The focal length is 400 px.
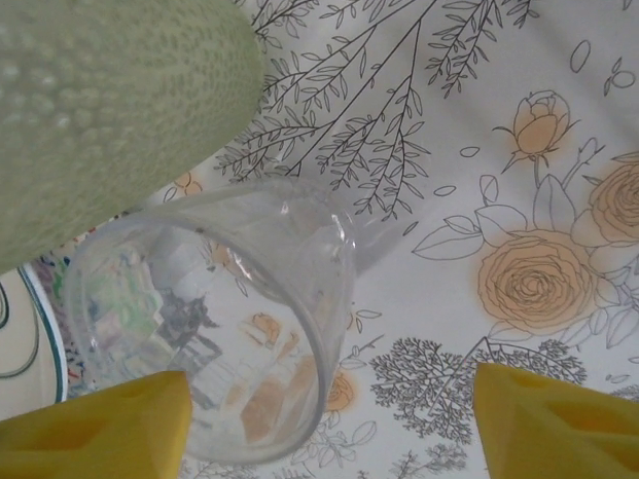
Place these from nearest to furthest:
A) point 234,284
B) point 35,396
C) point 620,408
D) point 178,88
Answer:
point 620,408 < point 178,88 < point 234,284 < point 35,396

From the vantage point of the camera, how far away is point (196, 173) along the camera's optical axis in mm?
170

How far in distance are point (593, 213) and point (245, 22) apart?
13.3cm

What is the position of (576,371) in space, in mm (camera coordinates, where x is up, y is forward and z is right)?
(-51, 152, 99)

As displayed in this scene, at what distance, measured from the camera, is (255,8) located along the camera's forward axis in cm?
13.8

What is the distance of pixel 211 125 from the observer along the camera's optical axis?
113 millimetres

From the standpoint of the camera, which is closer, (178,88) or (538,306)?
(178,88)

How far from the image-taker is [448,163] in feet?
0.45

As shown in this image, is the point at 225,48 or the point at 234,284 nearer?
the point at 225,48

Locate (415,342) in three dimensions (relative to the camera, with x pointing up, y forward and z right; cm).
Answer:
(-4.4, 16.9, 4.0)

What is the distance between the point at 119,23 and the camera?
0.232ft

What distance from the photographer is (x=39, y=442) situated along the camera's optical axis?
66 mm

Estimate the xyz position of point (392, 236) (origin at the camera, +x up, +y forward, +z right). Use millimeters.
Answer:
(1, 154, 28)

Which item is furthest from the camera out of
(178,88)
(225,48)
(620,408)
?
(225,48)

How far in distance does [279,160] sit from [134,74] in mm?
85

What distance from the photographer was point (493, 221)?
141 millimetres

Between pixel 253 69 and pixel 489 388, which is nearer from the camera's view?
pixel 489 388

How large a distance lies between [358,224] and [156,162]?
85 millimetres

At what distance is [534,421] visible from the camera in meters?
0.07

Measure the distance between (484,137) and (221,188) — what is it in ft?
0.34

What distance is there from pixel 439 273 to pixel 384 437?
94 millimetres

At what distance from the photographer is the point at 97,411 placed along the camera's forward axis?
0.239ft

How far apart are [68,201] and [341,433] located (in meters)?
0.18
